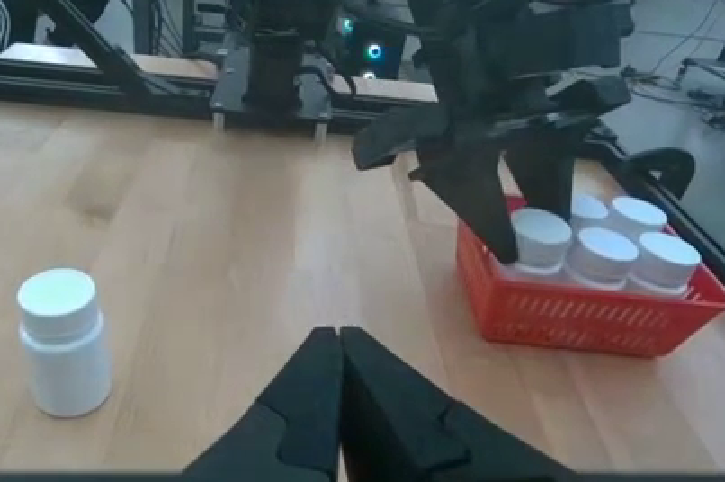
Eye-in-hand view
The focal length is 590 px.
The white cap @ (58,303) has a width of 3.4 cm.
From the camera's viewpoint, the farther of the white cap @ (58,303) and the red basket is the red basket.
